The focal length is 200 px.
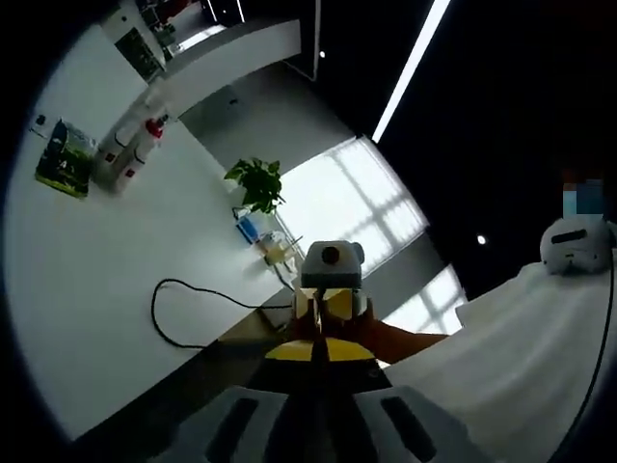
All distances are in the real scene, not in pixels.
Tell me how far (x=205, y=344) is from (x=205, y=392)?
93 millimetres

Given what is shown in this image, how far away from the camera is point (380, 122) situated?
79.58 inches

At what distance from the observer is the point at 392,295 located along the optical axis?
2.594 metres

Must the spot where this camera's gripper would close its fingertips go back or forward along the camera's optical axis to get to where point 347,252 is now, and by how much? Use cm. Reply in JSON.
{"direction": "forward", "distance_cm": 13.8}

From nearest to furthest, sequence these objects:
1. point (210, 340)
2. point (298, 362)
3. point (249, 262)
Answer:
point (298, 362)
point (210, 340)
point (249, 262)

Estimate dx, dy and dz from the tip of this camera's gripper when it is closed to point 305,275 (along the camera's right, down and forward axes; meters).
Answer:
(-0.014, -0.011, 0.135)

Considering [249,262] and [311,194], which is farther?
[311,194]

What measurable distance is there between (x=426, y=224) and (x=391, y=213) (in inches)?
23.57

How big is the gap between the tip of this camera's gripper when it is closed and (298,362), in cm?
4.2

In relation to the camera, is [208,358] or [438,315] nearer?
[208,358]

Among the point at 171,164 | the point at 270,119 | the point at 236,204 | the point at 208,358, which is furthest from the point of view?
the point at 270,119

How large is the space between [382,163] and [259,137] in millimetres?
1817

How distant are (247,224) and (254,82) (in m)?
3.187

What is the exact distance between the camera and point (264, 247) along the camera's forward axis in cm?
119.3

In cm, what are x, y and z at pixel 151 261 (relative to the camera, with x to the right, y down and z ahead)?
(-27.6, 2.9, 25.5)

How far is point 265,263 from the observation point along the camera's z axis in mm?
1079

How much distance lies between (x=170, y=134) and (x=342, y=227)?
225.0 centimetres

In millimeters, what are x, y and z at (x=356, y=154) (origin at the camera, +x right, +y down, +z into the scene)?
(556, -1294, 2719)

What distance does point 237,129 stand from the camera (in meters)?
2.501

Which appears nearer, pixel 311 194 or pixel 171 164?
pixel 171 164

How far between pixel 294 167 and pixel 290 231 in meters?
0.858

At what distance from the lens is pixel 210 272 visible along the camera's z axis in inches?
17.61

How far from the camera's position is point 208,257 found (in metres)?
0.485

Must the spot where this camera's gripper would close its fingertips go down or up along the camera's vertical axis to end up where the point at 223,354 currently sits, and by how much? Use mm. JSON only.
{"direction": "down", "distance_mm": 139}

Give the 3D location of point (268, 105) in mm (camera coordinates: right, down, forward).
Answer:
(-764, -2149, 2564)

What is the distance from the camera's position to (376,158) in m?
2.736

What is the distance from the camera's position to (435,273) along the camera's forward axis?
8.775ft
